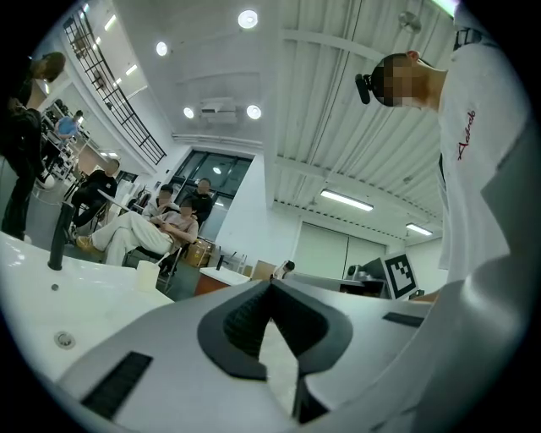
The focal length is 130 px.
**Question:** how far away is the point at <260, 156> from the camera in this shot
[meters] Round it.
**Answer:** 4.69

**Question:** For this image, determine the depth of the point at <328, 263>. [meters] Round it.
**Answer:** 3.51

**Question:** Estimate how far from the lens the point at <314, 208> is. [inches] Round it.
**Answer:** 144

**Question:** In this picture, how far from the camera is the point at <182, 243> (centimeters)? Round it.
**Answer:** 108

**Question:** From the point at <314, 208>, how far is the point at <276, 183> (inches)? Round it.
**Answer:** 56

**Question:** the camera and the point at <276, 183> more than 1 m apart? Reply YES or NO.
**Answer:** YES

